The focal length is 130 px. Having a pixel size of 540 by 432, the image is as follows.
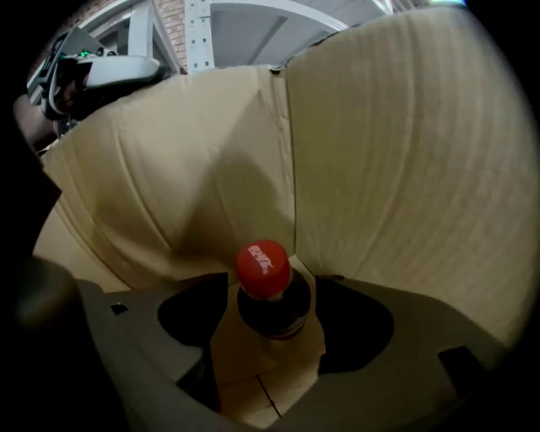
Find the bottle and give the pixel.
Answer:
(264, 272)

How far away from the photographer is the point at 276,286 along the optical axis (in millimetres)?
81

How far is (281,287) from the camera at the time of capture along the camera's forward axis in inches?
3.13
